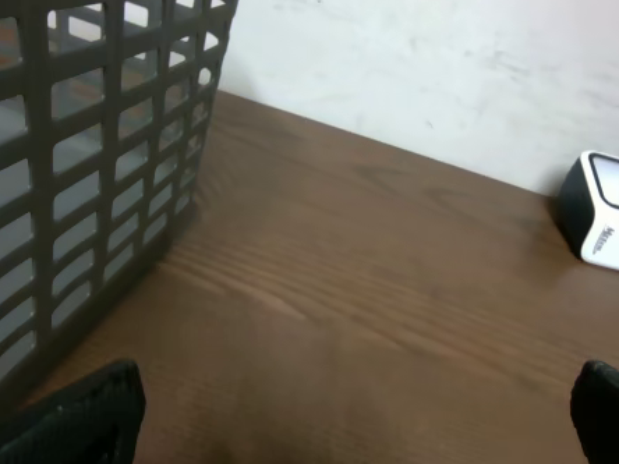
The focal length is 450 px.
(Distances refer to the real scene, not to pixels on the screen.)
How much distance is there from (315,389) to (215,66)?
209mm

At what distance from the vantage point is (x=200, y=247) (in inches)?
14.55

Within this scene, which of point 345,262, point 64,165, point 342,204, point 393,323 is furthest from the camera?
point 342,204

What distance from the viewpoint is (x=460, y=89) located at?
55.3 centimetres

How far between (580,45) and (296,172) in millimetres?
361

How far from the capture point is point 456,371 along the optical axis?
12.53 inches

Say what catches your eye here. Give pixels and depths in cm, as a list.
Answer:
- large grey plastic basket (45, 183): 17.3 cm

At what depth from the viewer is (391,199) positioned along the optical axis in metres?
0.494

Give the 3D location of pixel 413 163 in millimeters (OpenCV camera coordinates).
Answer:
(137, -89, 582)

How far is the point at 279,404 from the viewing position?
273 millimetres

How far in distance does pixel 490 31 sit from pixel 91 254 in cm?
48.7

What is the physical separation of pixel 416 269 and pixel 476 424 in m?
0.149

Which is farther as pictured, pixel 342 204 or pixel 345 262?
pixel 342 204

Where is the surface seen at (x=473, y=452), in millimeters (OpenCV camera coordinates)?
(101, 136, 270)

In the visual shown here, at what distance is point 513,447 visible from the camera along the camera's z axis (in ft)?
0.909

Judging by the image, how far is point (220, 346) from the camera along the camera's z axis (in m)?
0.299

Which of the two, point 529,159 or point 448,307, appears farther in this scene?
point 529,159

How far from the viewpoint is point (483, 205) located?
0.532m
